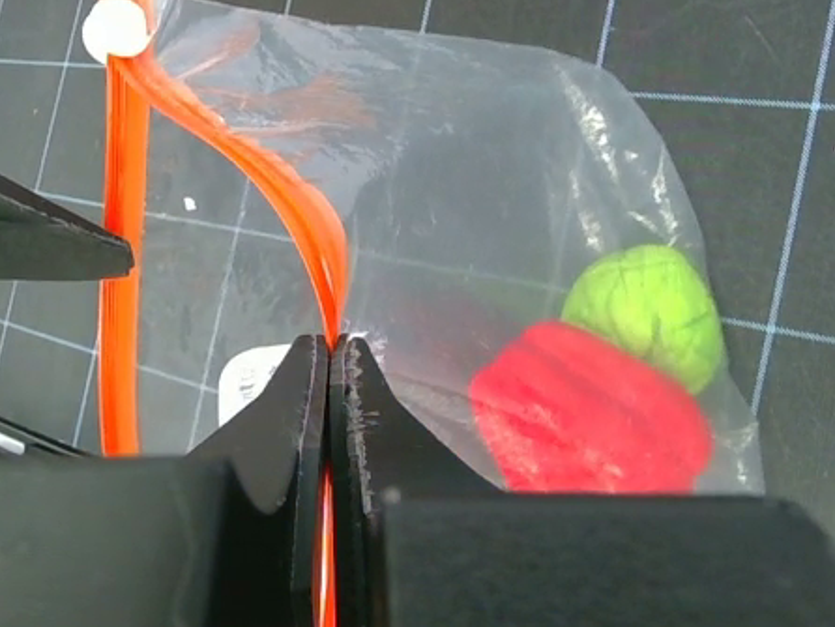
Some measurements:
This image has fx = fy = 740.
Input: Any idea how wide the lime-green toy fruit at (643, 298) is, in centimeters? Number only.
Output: 7.3
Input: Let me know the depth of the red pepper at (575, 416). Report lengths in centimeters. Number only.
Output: 37.7
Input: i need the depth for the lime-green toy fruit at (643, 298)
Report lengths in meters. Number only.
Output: 0.371
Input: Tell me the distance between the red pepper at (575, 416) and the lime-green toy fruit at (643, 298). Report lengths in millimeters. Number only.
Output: 69
